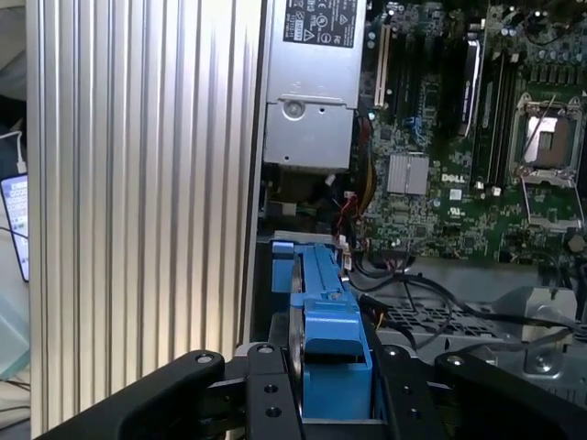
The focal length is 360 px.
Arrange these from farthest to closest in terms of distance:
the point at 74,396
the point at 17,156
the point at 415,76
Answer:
the point at 17,156 → the point at 74,396 → the point at 415,76

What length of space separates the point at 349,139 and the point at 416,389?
20.2cm

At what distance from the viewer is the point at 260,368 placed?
104 mm

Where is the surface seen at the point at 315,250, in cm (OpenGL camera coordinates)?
(1.3, -1.6, -22.4)

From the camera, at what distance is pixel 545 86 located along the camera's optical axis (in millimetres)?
403

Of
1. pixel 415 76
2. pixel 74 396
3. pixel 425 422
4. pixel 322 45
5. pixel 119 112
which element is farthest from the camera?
pixel 74 396

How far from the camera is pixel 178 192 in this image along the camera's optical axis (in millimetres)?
441

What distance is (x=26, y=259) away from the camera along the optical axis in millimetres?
552

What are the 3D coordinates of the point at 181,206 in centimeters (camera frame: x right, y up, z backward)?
(-13.8, 2.2, -44.3)

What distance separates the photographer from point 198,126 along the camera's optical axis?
433 mm

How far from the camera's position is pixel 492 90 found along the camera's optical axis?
384 millimetres

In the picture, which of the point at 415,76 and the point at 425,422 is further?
the point at 415,76

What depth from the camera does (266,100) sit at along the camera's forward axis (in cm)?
26.1

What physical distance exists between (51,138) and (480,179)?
0.502 m

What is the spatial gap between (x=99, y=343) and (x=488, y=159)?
1.676 ft

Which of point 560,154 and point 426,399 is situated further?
point 560,154

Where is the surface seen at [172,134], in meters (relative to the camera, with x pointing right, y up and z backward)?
(-0.145, 0.108, -0.433)

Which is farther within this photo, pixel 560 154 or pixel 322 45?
pixel 560 154

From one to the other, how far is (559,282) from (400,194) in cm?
23.0

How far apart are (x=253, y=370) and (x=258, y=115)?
198mm

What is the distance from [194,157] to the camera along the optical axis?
437mm

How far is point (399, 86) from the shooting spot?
0.400 m

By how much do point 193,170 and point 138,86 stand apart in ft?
0.387
